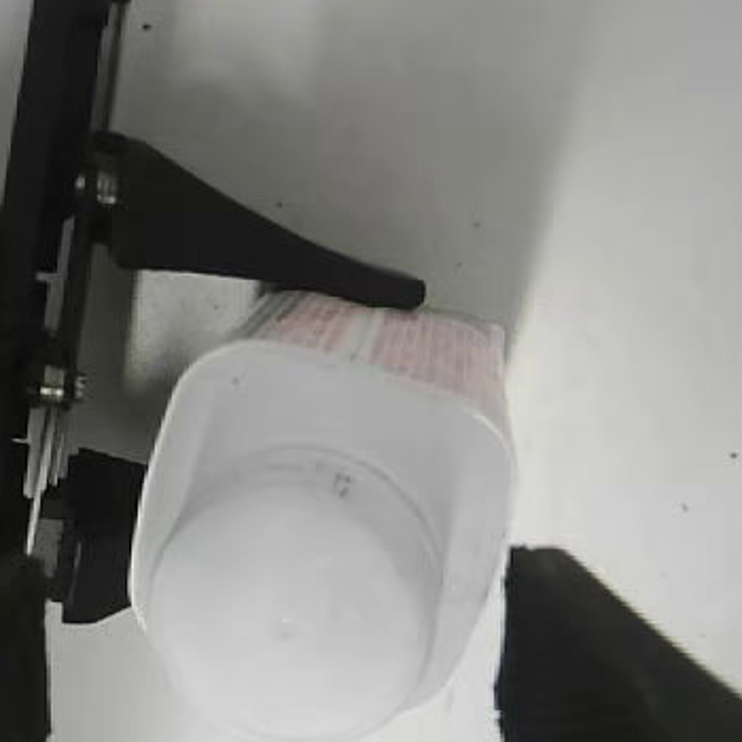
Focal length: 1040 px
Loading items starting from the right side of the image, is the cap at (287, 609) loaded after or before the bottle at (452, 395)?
after
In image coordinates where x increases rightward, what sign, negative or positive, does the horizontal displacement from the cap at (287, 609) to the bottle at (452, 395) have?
positive
